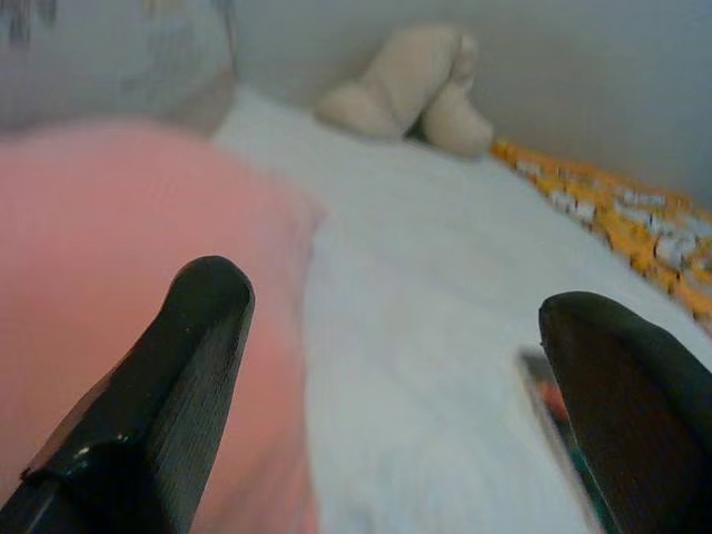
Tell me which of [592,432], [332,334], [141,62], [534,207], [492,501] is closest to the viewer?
[592,432]

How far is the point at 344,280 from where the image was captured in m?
0.510

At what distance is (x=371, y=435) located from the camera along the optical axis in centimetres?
33.4

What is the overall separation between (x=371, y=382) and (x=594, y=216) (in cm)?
83.5

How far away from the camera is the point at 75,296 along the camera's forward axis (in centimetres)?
18.7

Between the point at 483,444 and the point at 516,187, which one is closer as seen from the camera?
the point at 483,444

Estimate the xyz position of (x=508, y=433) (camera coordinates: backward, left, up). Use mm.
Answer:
(-379, -123, -137)

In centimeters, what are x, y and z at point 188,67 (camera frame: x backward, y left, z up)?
(-76.0, 28.9, 33.9)

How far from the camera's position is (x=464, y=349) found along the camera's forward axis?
1.516ft

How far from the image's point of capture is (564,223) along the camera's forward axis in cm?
95.9

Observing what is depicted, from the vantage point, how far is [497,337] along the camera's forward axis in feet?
1.644

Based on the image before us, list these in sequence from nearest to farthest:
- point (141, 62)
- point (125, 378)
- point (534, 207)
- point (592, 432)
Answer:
point (125, 378) < point (592, 432) < point (141, 62) < point (534, 207)

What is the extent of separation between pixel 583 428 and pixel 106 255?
203mm

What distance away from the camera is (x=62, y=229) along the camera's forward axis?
20.8 centimetres

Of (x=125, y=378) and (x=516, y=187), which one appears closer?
(x=125, y=378)

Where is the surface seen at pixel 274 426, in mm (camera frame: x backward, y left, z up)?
(-201, 38, -69)

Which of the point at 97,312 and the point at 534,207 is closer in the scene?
the point at 97,312

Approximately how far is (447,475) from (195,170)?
28.1cm

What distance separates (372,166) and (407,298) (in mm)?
467

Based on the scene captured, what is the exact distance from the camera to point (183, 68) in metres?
0.733

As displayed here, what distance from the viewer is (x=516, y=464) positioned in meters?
0.352

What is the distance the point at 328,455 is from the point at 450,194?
0.686 metres
